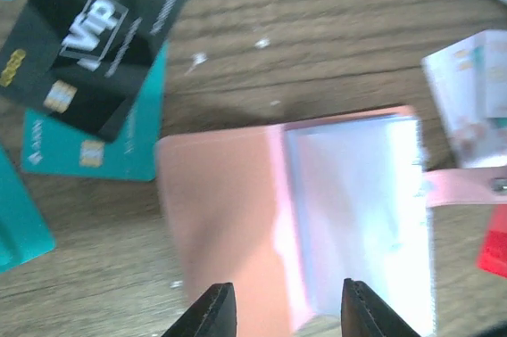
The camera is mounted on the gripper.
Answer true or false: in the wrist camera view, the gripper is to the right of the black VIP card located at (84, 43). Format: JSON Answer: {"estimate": "true"}
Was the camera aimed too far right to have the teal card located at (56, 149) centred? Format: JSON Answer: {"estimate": "yes"}
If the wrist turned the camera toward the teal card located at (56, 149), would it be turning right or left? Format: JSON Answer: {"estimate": "left"}
